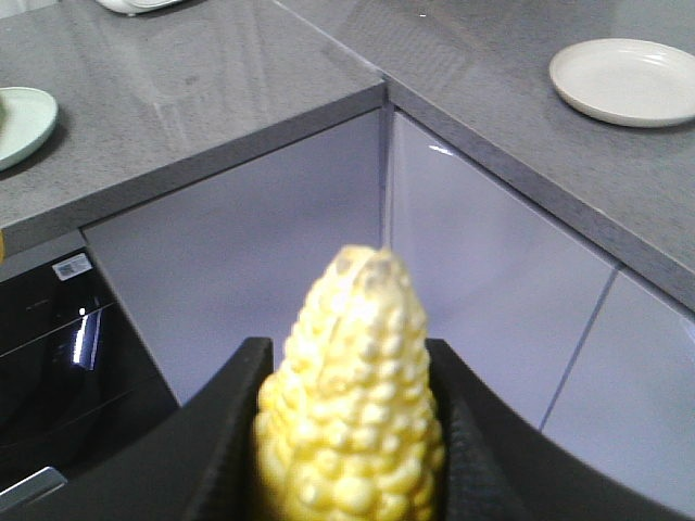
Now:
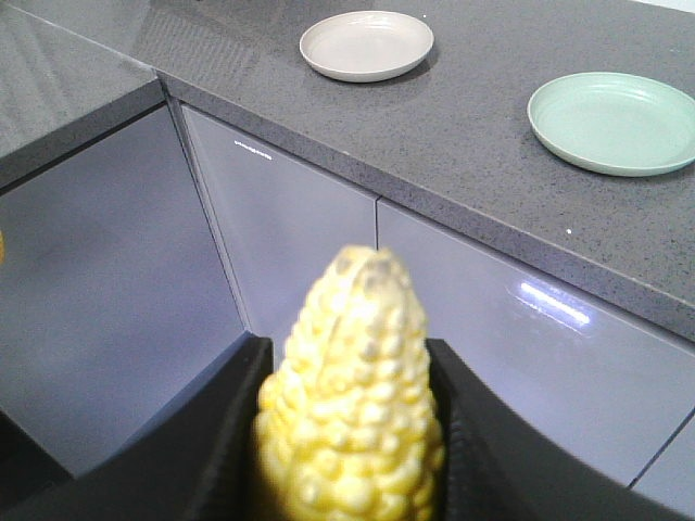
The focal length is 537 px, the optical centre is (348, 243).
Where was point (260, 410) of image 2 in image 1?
moved
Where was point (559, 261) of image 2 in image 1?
[667, 268]
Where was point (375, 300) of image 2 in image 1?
moved
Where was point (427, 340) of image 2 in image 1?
on the gripper
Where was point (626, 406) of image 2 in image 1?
out of view
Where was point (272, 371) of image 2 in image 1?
on the gripper
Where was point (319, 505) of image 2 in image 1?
moved
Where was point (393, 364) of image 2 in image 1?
moved
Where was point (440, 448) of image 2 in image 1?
on the gripper
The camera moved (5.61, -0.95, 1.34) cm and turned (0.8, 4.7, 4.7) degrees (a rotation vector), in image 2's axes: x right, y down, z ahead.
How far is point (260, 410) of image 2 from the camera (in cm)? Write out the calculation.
In image 1: it moved, so can't triangulate
Depth by eye ≈ 9.8 cm
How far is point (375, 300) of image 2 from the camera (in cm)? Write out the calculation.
In image 1: it moved, so can't triangulate
Depth by eye ≈ 8.8 cm
